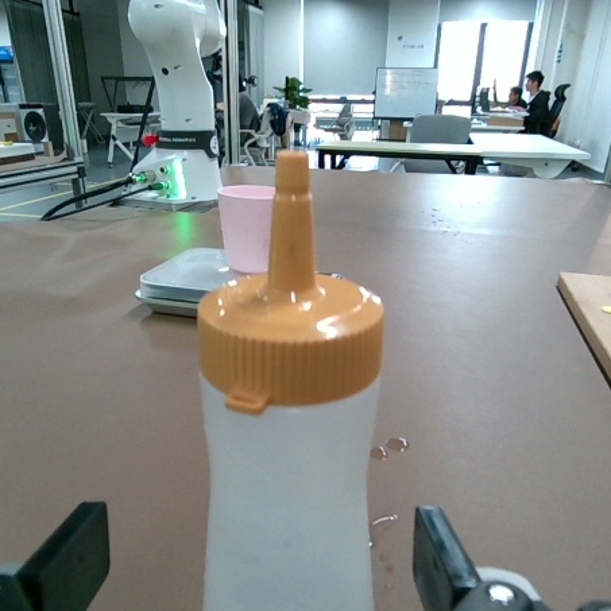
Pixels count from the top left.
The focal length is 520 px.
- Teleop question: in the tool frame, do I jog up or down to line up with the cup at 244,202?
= up
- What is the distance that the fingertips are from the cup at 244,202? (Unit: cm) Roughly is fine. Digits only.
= 40
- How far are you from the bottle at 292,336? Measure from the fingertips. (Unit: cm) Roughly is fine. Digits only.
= 7
